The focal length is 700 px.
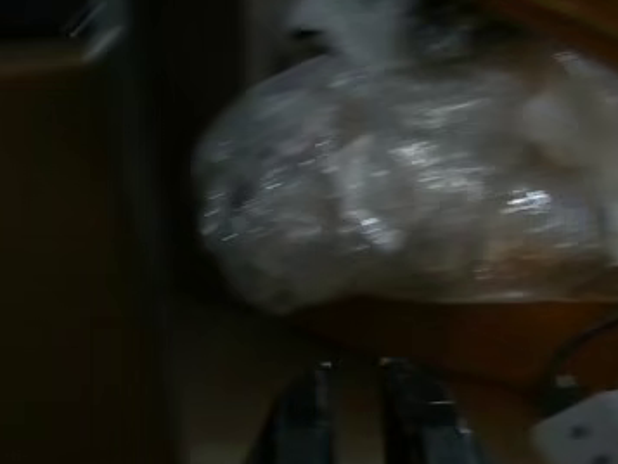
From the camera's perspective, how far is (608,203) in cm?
72.6

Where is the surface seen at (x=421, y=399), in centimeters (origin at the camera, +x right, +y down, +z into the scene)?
(1.5, 2.2, 8.9)

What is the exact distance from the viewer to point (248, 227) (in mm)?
721

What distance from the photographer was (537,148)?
71.9 centimetres

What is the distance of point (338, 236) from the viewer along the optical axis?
2.325 feet

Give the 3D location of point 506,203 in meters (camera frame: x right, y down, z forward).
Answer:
(0.202, -0.028, 0.715)

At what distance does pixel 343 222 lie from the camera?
707mm

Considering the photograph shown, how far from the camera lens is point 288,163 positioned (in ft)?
2.373

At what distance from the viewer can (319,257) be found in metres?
0.723

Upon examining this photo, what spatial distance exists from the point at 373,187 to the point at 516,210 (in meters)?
0.150

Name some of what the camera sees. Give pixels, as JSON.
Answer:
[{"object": "brown box", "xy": [490, 341]}]

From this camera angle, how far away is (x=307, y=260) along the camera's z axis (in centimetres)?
72.7
